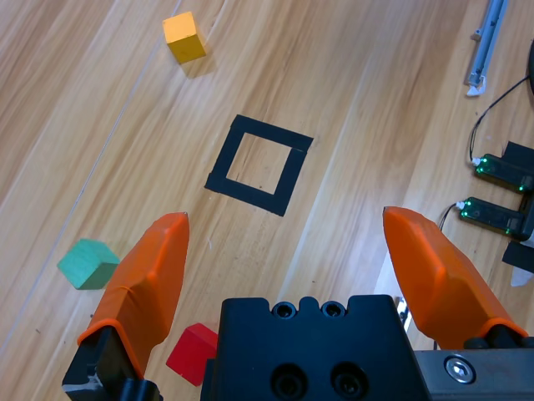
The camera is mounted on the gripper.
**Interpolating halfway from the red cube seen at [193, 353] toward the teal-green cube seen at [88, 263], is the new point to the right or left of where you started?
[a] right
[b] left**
[b]

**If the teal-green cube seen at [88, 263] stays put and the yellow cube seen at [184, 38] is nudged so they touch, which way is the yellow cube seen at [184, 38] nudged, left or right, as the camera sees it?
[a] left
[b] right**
[a]

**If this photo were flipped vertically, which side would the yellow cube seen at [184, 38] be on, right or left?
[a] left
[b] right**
[a]

